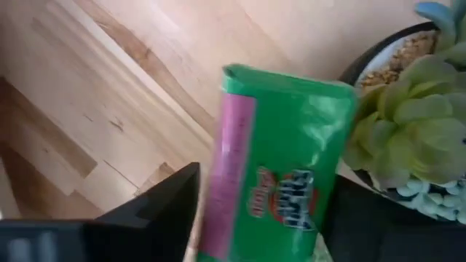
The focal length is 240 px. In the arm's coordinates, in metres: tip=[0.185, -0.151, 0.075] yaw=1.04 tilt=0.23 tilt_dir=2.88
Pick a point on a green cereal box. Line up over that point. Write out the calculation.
Green cereal box: at (283, 167)
Spot straight below the gripper: (256, 174)
Error right in the picture ≈ 0.008 m
Error up in the picture ≈ 0.012 m
Picture right, in the arm's axes = (cos(yaw), sin(yaw)) = (cos(1.04), sin(1.04)) = (0.506, 0.862)
Picture up, in the arm's axes = (-sin(yaw), cos(yaw)) = (-0.862, 0.506)
Move = error right · picture right + error up · picture up = 0.008 · (0.506, 0.862) + 0.012 · (-0.862, 0.506) = (-0.006, 0.013) m
New position = tip + move = (0.185, -0.151) + (-0.006, 0.013) = (0.179, -0.138) m
Length of the move = √((-0.006)² + 0.013²) = 0.014 m
Lined up to begin with (within 0.02 m)? 0.014 < 0.02, so yes
